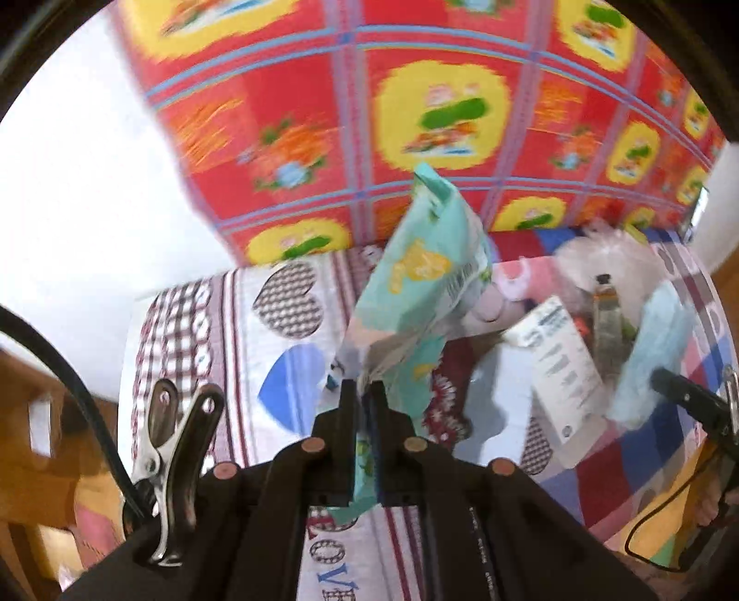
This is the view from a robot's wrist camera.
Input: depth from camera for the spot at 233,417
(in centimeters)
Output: Close to 23.9 cm.
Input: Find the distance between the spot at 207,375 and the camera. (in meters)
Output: The spot at 207,375 sits about 0.259 m away.
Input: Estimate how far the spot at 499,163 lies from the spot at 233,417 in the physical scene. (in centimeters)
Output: Roughly 35.8 cm.
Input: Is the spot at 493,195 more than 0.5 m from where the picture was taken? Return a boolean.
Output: False
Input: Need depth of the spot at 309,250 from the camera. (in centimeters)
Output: Approximately 31.1 cm.
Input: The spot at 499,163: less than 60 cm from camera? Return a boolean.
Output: True
